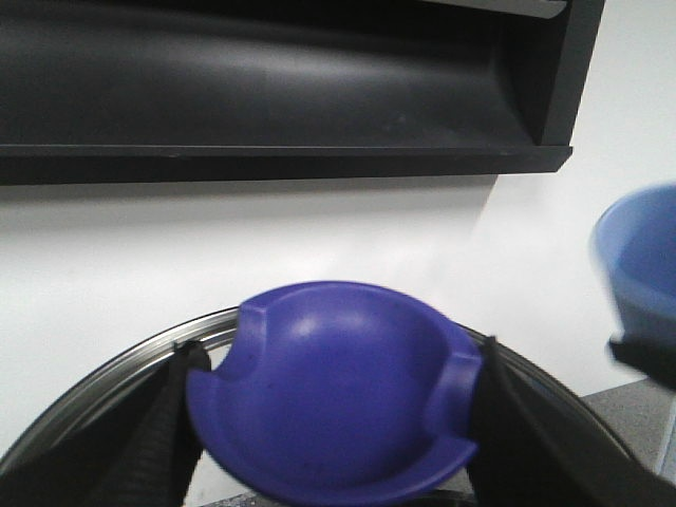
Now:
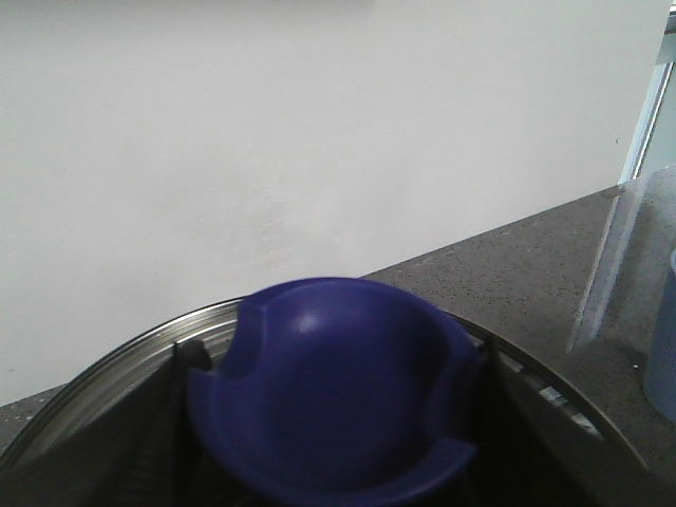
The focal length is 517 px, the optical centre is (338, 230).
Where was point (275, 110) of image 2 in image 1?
hidden
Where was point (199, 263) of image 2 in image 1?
hidden
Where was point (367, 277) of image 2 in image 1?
hidden
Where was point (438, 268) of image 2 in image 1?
hidden
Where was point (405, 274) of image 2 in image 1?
hidden
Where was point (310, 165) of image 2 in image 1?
hidden
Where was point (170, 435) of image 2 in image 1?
on the gripper
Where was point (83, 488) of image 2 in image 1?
on the gripper
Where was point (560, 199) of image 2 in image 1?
[626, 379]
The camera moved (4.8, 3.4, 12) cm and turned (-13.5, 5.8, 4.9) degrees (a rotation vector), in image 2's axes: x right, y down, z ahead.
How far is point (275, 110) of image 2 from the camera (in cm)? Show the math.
In image 1: hidden, so can't triangulate
Depth by eye ≈ 38.1 cm
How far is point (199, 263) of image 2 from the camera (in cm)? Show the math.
In image 1: hidden, so can't triangulate
Depth by eye ≈ 40.3 cm
